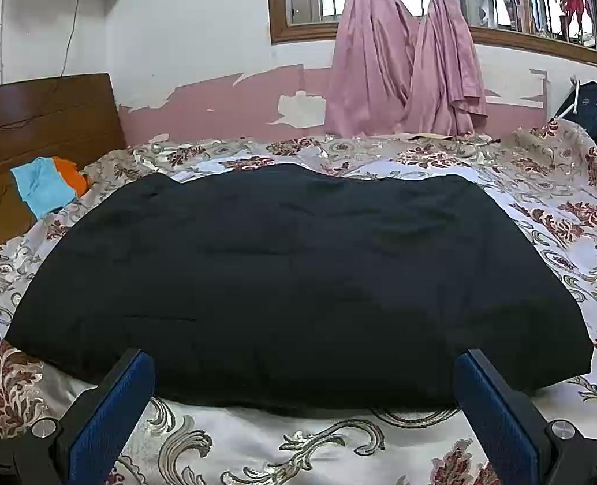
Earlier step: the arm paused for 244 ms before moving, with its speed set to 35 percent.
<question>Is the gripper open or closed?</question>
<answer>Open</answer>
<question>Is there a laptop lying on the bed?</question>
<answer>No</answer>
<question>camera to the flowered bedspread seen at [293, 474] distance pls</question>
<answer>approximately 21.4 cm</answer>
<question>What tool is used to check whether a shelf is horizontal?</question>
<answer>A spirit level</answer>
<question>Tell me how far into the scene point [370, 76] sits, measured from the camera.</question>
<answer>approximately 132.3 cm</answer>
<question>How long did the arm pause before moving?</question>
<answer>244 ms</answer>
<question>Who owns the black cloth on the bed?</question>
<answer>Can't tell from the photo</answer>
